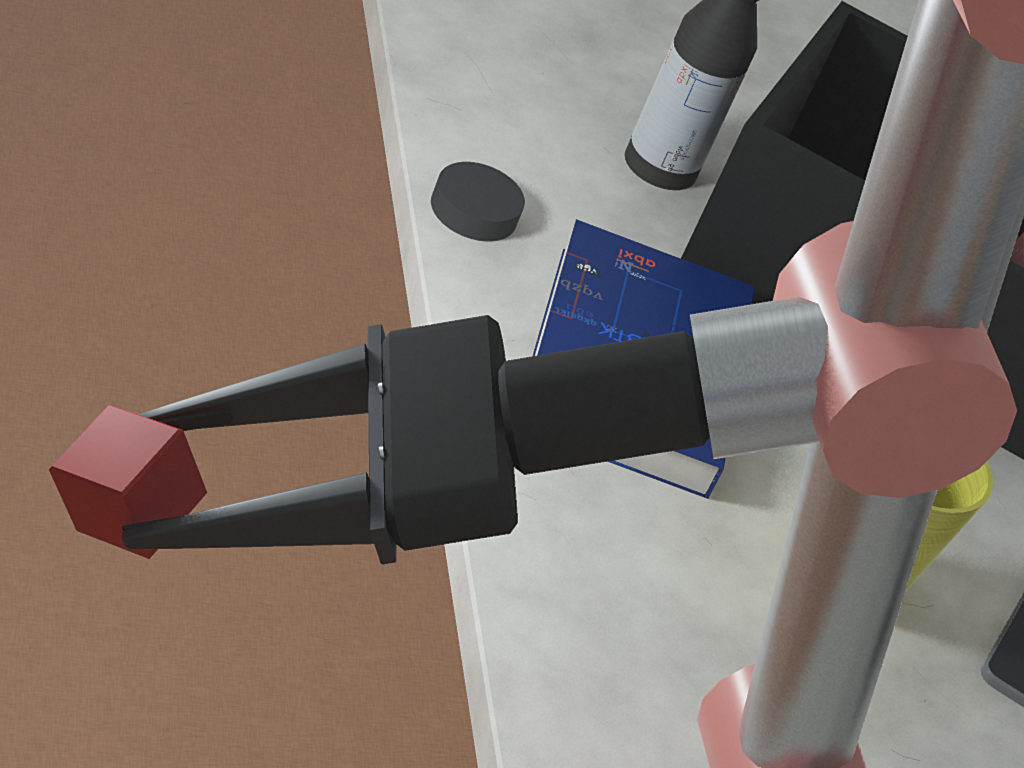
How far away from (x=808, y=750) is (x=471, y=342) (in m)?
0.275

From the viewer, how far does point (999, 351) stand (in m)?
1.437

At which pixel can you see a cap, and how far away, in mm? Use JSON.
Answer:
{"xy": [477, 201], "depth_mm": 1459}

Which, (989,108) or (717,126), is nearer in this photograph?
(989,108)

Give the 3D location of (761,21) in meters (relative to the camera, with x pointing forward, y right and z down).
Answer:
(1.765, 0.192, -0.279)

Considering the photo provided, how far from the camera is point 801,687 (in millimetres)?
988

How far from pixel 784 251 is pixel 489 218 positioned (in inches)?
7.49

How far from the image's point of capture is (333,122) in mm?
2560

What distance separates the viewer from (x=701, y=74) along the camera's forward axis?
1.501 meters

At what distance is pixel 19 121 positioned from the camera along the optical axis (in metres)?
2.392

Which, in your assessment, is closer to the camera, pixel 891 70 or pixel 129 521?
pixel 129 521

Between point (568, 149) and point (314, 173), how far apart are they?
95.7 centimetres

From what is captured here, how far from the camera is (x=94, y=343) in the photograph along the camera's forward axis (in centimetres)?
218.9

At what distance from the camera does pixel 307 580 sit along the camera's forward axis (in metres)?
2.055

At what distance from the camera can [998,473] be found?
4.766 ft

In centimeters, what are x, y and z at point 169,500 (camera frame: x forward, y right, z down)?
(85.7, -12.8, 4.4)

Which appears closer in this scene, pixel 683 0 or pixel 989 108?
pixel 989 108

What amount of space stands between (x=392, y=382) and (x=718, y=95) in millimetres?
706
